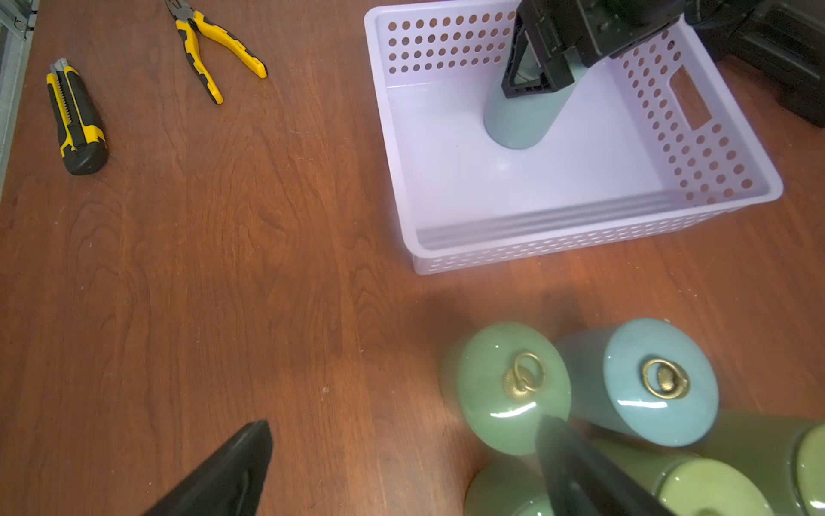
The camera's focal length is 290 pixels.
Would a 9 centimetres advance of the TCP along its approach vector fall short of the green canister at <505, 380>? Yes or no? no
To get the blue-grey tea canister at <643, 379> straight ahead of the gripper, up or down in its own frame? down
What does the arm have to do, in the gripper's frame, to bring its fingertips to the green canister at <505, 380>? right by 6.3 centimetres; down by 5.9 centimetres; forward by 7.2 centimetres
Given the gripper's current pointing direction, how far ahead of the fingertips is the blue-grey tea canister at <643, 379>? 7.6 centimetres
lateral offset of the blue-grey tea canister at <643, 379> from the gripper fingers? right by 15.7 centimetres
